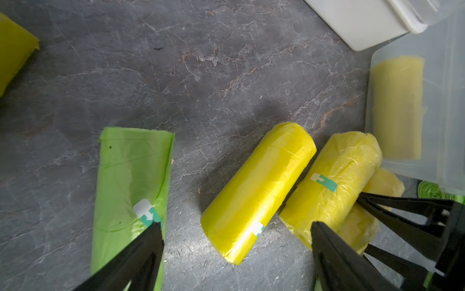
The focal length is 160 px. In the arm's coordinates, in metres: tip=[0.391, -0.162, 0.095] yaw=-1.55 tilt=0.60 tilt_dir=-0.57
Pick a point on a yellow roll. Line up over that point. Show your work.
Yellow roll: at (235, 219)
Going straight down, the gripper lands at: (211, 199)
Error right in the image ~ 0.016 m
Error up in the image ~ -0.010 m
Image right, in the arm's axes = (cos(yaw), sin(yaw)) = (cos(-1.55), sin(-1.55)) = (0.021, -1.000)
Image up, in the arm's axes = (-sin(yaw), cos(yaw)) = (1.000, 0.021)
Move = error right * image right + error up * image up = 0.016 * (0.021, -1.000) + (-0.010) * (1.000, 0.021) = (-0.010, -0.016) m
Goal = tip + move = (0.391, -0.162) + (-0.010, -0.016) = (0.381, -0.178) m
Length of the move = sqrt((-0.010)**2 + (-0.016)**2) = 0.019 m
Lined up before the move (within 0.02 m)? 0.019 < 0.02, so yes
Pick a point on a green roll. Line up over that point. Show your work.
Green roll: at (134, 169)
Going straight down, the gripper lands at: (211, 199)
Error right in the image ~ -0.058 m
Error up in the image ~ 0.033 m
Image right, in the arm's axes = (cos(yaw), sin(yaw)) = (cos(-1.55), sin(-1.55)) = (0.021, -1.000)
Image up, in the arm's axes = (-sin(yaw), cos(yaw)) = (1.000, 0.021)
Move = error right * image right + error up * image up = -0.058 * (0.021, -1.000) + 0.033 * (1.000, 0.021) = (0.032, 0.059) m
Goal = tip + move = (0.391, -0.162) + (0.032, 0.059) = (0.423, -0.103) m
Length of the move = sqrt(0.032**2 + 0.059**2) = 0.067 m
Lined up before the move (within 0.02 m)? 0.067 >= 0.02, so no
